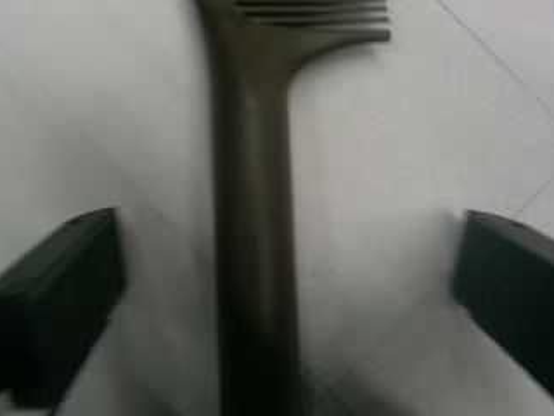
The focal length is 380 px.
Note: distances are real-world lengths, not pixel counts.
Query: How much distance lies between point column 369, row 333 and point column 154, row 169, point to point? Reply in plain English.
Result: A string stretched from point column 369, row 333 to point column 154, row 169 would measure 7.1 centimetres.
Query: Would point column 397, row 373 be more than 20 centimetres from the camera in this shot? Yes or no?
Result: no
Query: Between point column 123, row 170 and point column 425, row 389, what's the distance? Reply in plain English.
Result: As the crow flies, point column 123, row 170 to point column 425, row 389 is 9.8 centimetres.
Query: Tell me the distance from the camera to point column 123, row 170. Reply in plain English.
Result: The estimated depth of point column 123, row 170 from the camera is 9.7 centimetres.
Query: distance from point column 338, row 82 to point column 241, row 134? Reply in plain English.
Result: Measured point to point, point column 338, row 82 and point column 241, row 134 are 3.3 centimetres apart.
